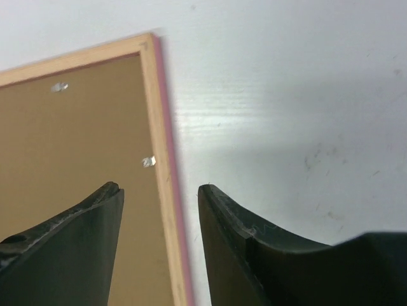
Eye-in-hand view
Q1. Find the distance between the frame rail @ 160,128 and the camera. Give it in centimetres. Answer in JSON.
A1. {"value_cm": 28.3}

